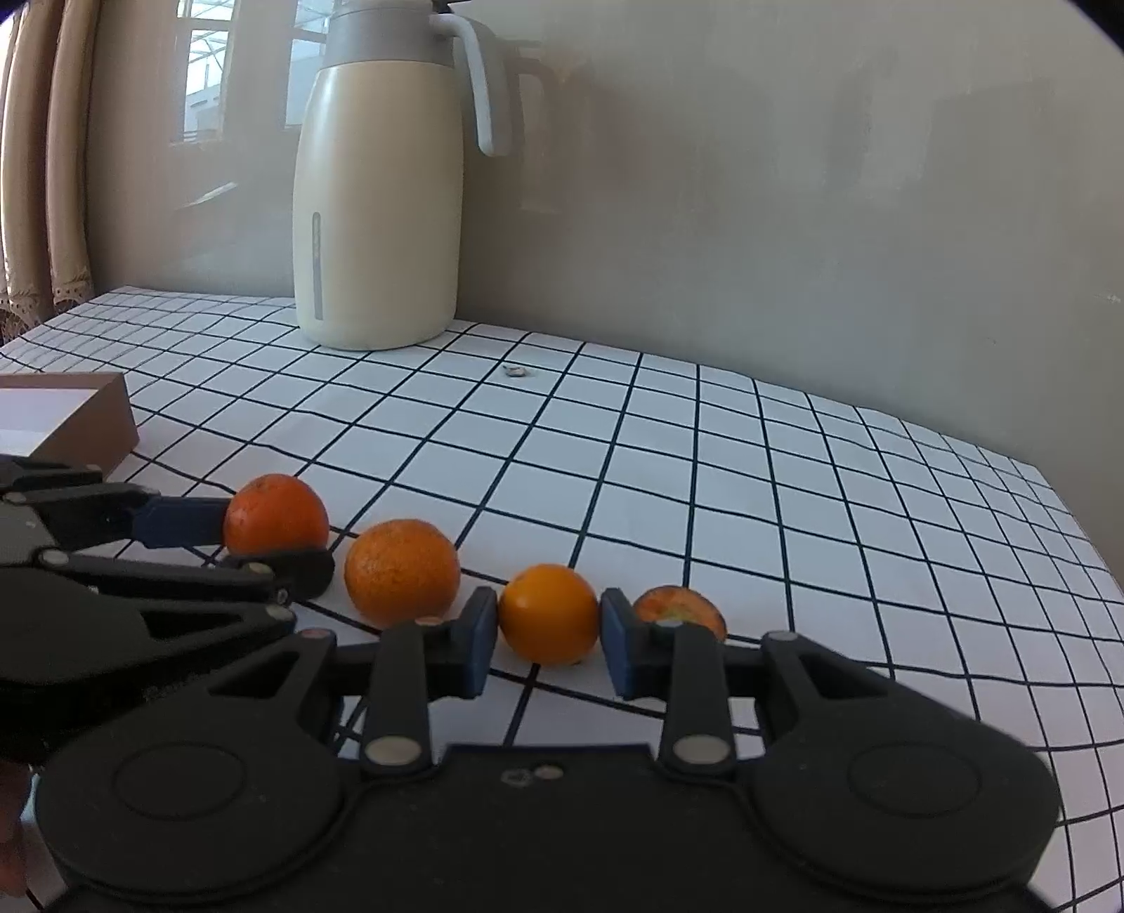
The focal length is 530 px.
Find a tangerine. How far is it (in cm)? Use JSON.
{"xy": [275, 511], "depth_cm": 17.1}
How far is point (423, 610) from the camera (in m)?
0.164
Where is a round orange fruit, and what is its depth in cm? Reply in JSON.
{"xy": [548, 609], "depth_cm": 14.2}
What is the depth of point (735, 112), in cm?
31.2
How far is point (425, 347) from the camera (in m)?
0.385
